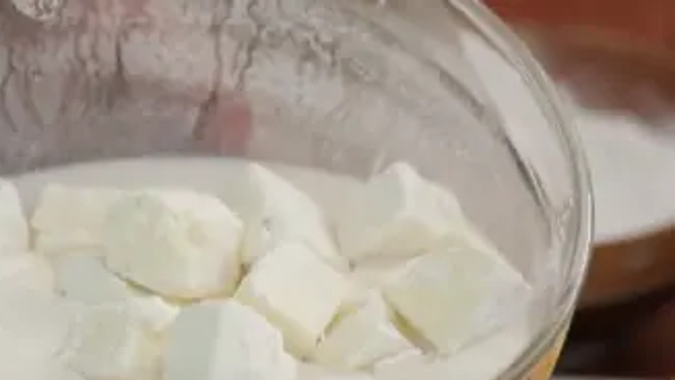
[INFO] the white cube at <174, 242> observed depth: 49.6 cm.
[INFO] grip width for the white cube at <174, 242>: 2.9 cm.
